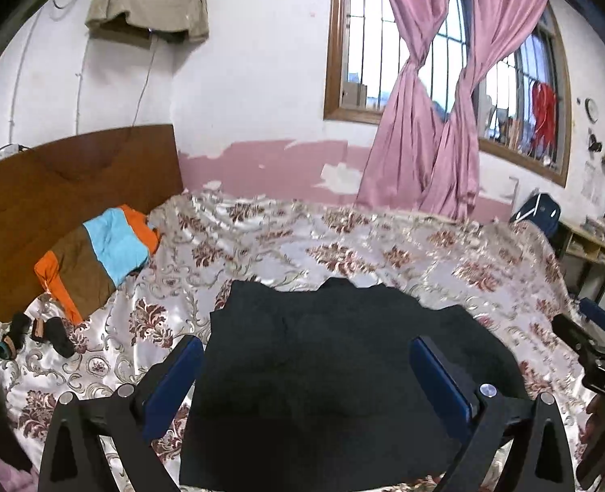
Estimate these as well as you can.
In the actual world, the spot at pixel (345, 333) is how far from the spot at pixel (295, 454)? (in inches) -> 6.4 inches
Which one is more distant from the lens: the spot at pixel (137, 328) or the spot at pixel (449, 76)? -> the spot at pixel (449, 76)
From the spot at pixel (449, 76), how far is the spot at pixel (418, 186)? (in inches) -> 28.4 inches
distance from camera to the spot at pixel (295, 454)? (in inches) -> 7.2 inches
The spot at pixel (349, 148) and the spot at pixel (345, 333): which is further from the camera? -> the spot at pixel (349, 148)
What's the camera depth reading for the spot at pixel (418, 186)? (in inches) -> 47.1 inches
